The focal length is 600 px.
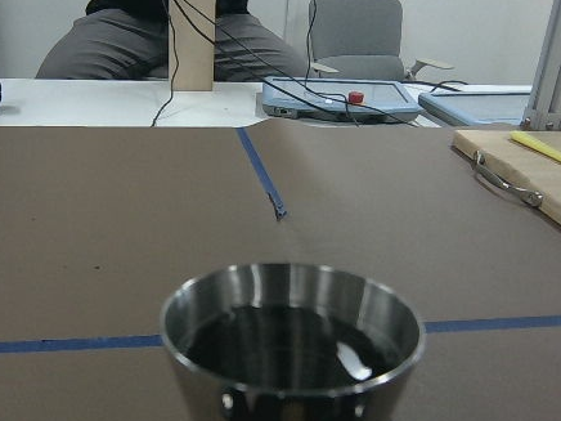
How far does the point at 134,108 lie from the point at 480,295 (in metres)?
0.858

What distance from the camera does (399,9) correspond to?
2492 mm

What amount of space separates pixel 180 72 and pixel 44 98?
28.6 cm

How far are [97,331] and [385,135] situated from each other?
0.473 meters

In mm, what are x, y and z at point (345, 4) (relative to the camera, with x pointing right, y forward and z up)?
(255, 2363, 811)

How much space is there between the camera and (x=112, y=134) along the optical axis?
0.658 m

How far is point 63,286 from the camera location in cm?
37.6

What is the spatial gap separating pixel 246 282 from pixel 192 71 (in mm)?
1113

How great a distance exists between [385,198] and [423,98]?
0.745m

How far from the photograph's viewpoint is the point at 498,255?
0.463 meters

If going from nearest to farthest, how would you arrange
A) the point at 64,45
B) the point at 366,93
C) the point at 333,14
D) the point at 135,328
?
the point at 135,328
the point at 366,93
the point at 64,45
the point at 333,14

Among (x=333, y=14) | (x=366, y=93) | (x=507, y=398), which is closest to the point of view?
(x=507, y=398)

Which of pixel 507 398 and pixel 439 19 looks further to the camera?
pixel 439 19

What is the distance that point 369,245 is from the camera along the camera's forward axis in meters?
0.462

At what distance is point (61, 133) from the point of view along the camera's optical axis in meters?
0.652

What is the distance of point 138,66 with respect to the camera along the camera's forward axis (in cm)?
150.2

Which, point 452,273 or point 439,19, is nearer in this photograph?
point 452,273

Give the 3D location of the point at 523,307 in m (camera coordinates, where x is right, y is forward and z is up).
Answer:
(0.155, 0.401, -0.062)

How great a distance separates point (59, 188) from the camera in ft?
1.680

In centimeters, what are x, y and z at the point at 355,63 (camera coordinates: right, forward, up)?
(29.9, 240.8, 58.7)

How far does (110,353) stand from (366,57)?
2270mm

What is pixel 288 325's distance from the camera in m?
0.205

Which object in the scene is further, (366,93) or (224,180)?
(366,93)
